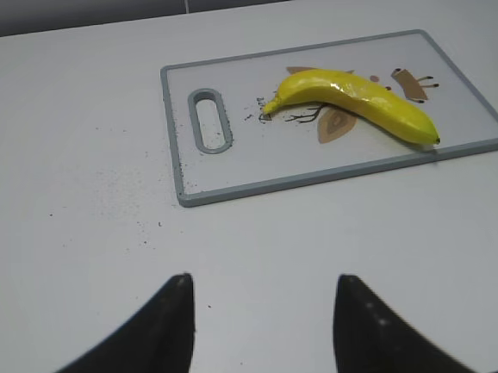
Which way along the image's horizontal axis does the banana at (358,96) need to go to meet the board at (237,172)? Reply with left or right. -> Left
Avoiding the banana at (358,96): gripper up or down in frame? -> Down
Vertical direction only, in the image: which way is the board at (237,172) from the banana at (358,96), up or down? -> Down
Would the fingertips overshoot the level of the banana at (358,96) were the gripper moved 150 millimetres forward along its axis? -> No
